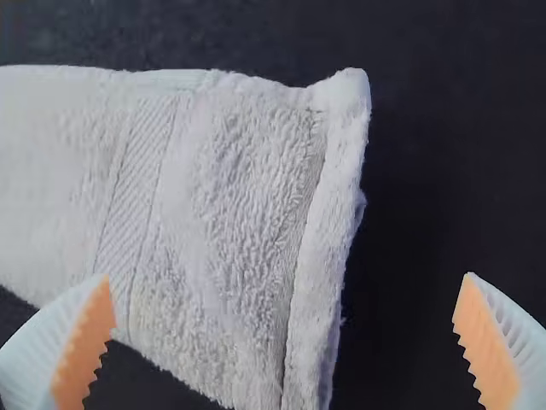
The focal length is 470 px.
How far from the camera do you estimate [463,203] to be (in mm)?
147

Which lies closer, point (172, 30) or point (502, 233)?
point (502, 233)

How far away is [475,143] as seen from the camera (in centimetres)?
14.8

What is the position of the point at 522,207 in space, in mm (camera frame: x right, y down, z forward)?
(83, -3, 141)

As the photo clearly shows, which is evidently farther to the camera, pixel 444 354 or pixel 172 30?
pixel 172 30

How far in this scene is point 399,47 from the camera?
0.158 metres

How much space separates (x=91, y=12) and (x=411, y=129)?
176mm

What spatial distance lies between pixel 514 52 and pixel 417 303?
9.9 centimetres

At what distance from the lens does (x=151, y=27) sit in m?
0.195

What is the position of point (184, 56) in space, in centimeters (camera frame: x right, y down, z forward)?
(-4.0, -6.7, 18.6)

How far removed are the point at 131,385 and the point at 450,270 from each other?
0.132m

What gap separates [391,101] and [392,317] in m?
0.074

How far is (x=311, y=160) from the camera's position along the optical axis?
0.131m

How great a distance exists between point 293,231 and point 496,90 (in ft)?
0.294

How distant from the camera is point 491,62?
14.7cm

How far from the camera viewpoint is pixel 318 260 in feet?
0.408

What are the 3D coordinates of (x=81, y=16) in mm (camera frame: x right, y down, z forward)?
(-109, -109, 214)

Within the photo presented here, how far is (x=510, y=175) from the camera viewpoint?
5.63 inches

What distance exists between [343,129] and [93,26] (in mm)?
161

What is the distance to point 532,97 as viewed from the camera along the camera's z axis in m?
0.142
